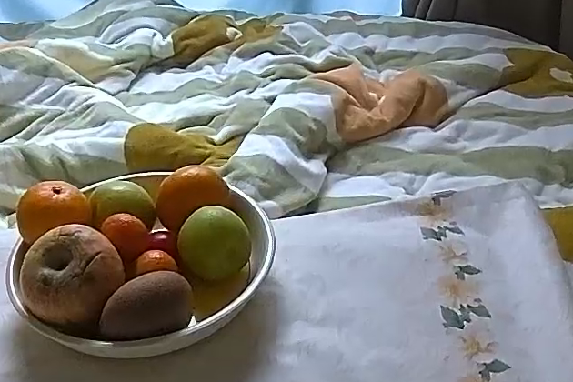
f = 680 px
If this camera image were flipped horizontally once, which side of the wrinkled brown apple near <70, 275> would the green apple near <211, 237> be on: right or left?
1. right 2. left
2
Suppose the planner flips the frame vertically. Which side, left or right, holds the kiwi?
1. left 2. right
1
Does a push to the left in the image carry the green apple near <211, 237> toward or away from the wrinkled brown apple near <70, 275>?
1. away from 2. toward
2
